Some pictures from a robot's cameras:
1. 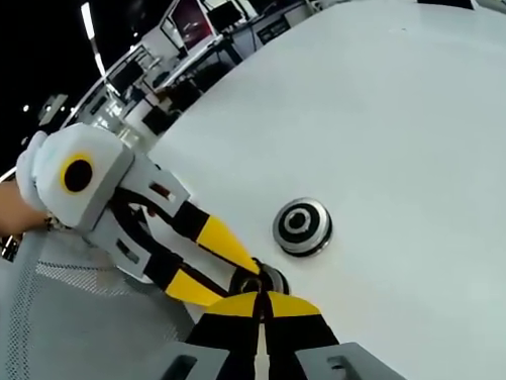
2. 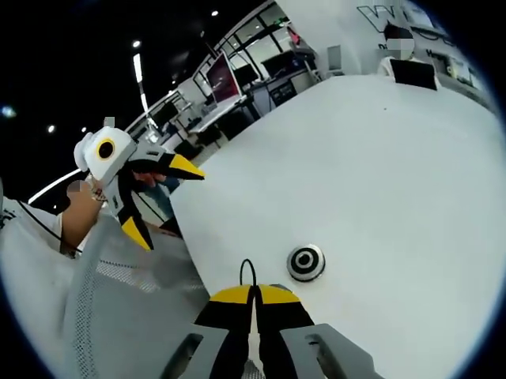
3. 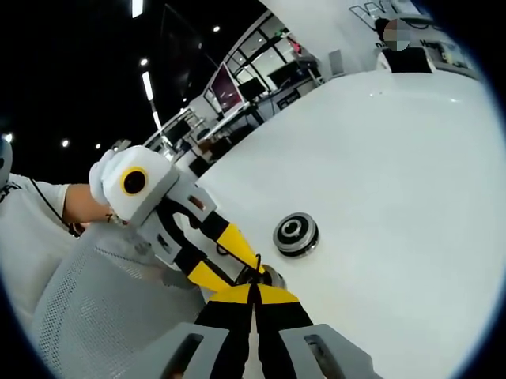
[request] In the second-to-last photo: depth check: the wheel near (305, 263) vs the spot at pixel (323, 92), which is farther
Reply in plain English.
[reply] Depth comparison of the wheel near (305, 263) and the spot at pixel (323, 92): the farther is the spot at pixel (323, 92).
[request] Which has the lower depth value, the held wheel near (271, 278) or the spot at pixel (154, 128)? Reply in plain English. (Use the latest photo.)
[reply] Between the held wheel near (271, 278) and the spot at pixel (154, 128), the lens is nearest to the held wheel near (271, 278).
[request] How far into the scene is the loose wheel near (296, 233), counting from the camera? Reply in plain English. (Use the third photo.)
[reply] The camera's distance to the loose wheel near (296, 233) comes out to 14.1 centimeters.
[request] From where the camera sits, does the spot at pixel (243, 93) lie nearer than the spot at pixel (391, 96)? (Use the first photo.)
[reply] Nope
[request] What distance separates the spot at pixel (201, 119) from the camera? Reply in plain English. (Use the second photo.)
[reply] The spot at pixel (201, 119) appears at a camera distance of 83.2 centimeters.
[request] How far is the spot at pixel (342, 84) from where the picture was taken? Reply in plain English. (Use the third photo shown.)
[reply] The distance between the lens and the spot at pixel (342, 84) is 54.8 centimeters.
